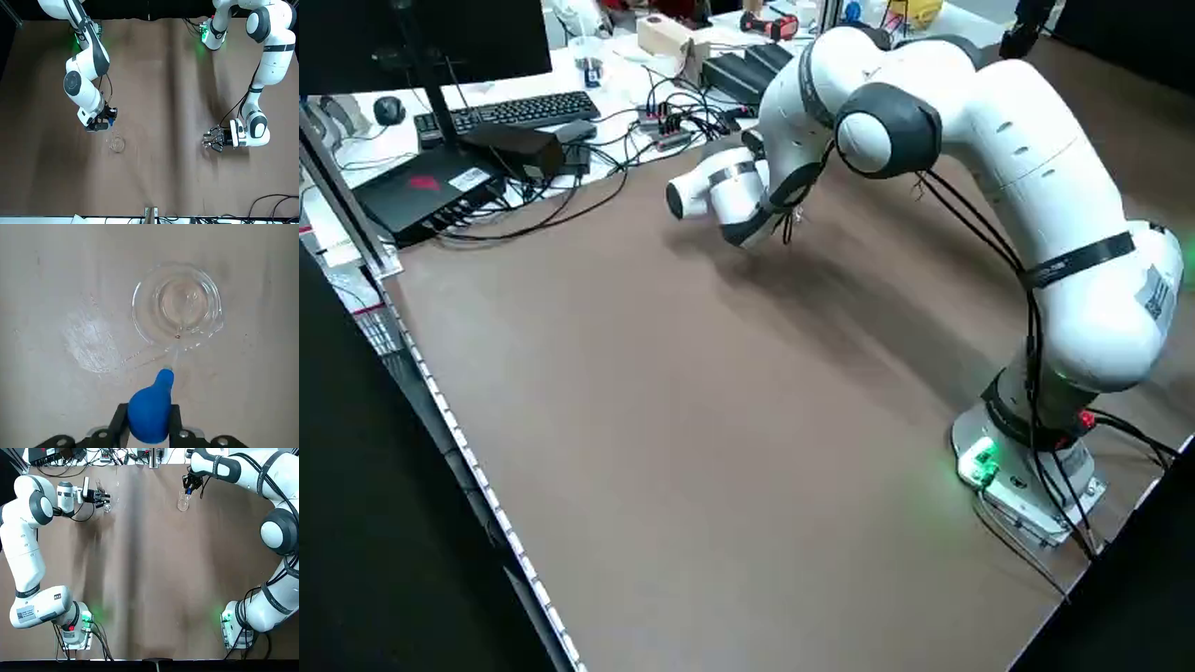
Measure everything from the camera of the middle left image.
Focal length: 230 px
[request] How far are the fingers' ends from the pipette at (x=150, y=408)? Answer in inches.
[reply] 0.9 in
